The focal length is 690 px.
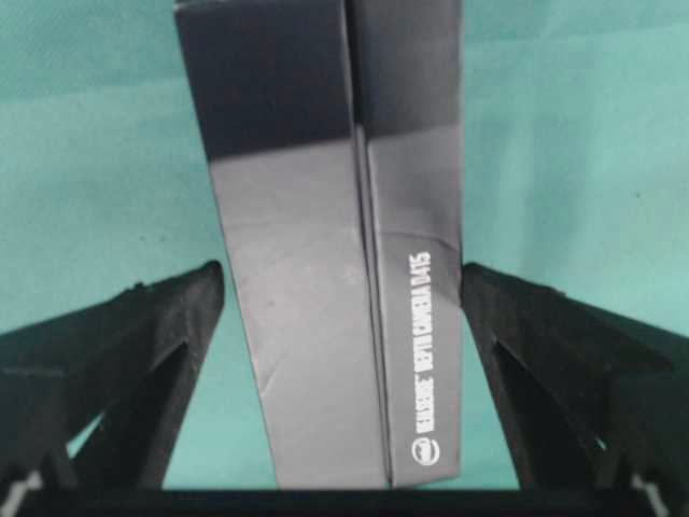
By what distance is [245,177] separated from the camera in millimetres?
138

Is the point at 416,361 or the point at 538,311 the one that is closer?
the point at 538,311

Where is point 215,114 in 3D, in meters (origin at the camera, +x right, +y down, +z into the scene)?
(-0.022, -0.027, 0.131)

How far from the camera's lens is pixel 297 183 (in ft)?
0.459

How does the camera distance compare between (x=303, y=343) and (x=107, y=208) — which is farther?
(x=107, y=208)

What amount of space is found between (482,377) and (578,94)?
0.131m

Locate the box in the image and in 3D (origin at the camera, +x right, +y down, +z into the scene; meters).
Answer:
(313, 357), at (-0.005, 0.025, 0.164)

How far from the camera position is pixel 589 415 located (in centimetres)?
9.5

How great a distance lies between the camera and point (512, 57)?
0.729 ft

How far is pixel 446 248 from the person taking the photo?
0.502ft

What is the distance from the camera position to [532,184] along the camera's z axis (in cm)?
25.1

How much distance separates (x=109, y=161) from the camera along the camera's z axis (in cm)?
22.2

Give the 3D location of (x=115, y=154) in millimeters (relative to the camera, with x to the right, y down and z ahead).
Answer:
(-70, -32, 221)

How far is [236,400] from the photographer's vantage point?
0.287m

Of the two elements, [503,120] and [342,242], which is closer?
[342,242]

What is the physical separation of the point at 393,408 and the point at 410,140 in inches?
2.88

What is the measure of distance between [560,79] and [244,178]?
138 mm

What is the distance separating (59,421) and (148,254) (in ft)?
0.508
